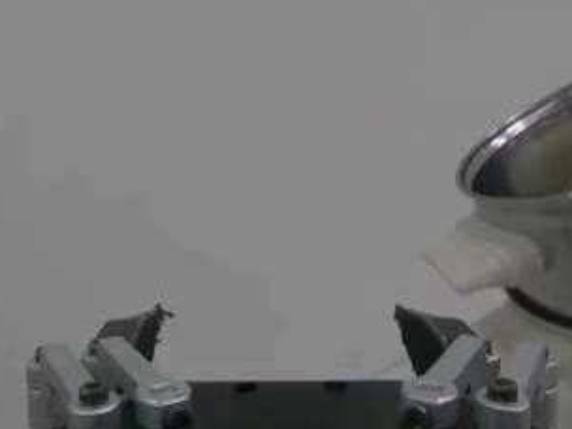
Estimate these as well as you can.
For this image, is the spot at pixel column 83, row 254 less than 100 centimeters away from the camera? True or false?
True
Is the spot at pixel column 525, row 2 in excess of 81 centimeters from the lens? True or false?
False
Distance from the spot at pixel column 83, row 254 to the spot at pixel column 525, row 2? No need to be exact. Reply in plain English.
Approximately 52 centimeters.
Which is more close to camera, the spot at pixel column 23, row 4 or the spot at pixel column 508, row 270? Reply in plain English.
I'd say the spot at pixel column 508, row 270.
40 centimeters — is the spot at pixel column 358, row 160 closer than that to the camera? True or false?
False
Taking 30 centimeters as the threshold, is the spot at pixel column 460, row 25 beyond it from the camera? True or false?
True
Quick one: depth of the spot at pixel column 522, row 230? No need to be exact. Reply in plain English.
It's about 32 centimeters away.
